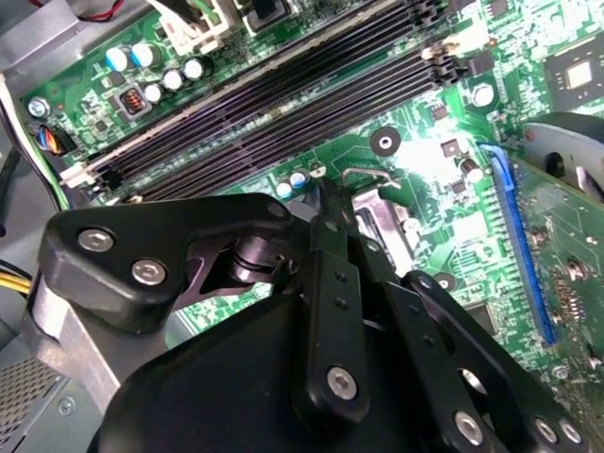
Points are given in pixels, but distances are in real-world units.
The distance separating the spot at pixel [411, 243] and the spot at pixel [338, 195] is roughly 4.6 cm.
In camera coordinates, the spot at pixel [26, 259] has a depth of 19.5 cm.
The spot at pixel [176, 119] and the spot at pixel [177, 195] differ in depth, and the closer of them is the spot at pixel [176, 119].
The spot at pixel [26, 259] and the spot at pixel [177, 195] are 10.3 cm apart.
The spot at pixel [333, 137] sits 14.9 cm from the camera.
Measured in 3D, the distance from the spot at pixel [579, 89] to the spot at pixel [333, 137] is 9.2 cm.
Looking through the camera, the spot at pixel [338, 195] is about 14.6 cm away.
